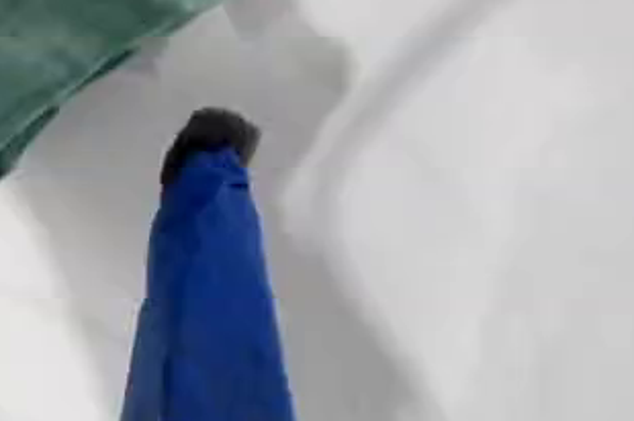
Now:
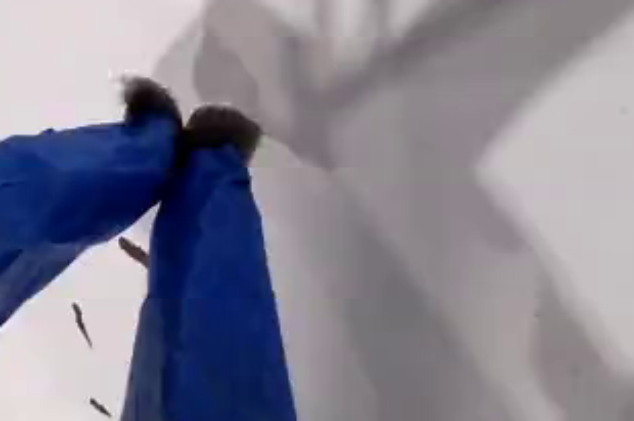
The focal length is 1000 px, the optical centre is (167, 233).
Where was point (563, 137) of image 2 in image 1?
out of view
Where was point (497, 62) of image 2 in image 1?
out of view
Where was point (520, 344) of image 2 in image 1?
out of view
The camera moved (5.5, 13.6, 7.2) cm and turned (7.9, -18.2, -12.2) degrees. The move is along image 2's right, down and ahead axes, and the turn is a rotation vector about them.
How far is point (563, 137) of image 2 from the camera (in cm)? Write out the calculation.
Match in image 1: out of view, so can't triangulate
Depth ≈ 15.2 cm
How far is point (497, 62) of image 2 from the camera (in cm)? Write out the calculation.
Match in image 1: out of view, so can't triangulate
Depth ≈ 15.6 cm
